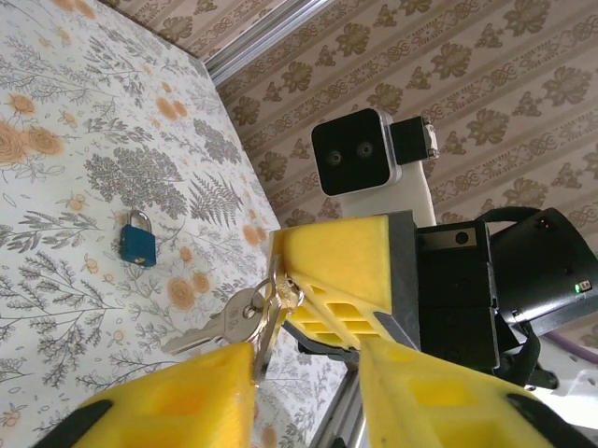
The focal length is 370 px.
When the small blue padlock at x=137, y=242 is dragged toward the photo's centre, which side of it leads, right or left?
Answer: Right.
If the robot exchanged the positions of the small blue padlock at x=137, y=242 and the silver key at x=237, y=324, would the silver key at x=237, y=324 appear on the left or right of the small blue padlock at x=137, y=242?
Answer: Left.
